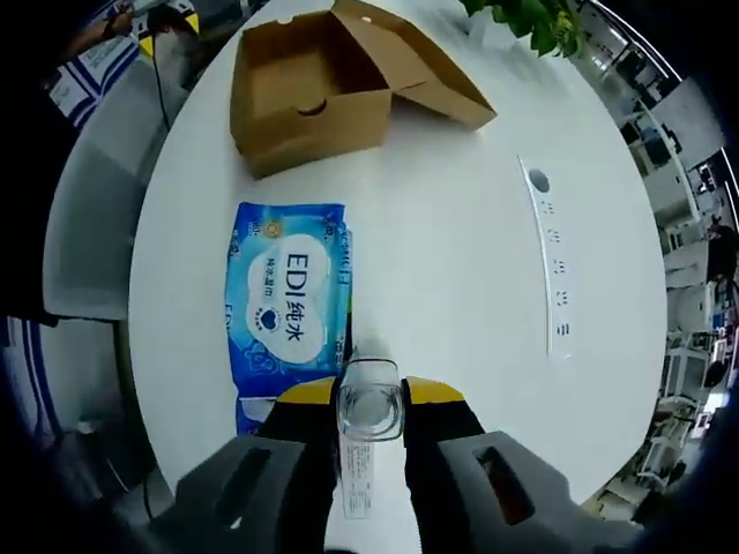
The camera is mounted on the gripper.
ok so the wipes pack at (x=290, y=309) and the white strip at (x=553, y=278), which one is further away from the camera in this shot
the white strip
Tell me how far into the scene the table at (x=462, y=254) sits, measured from the camera. [inches] Spell it out.
ten inches
How far is the shoe box at (x=312, y=81) from me, looking through this camera in inches? Spell it out.
eleven inches
Which of point (x=564, y=377) and point (x=402, y=395) is at the front, depth-wise?
point (x=402, y=395)
how much farther is point (x=183, y=188) compared to point (x=256, y=262)
[inches] Spell it out.
two inches
What's the depth to point (x=517, y=195) in inches? Spell it out.
eleven inches
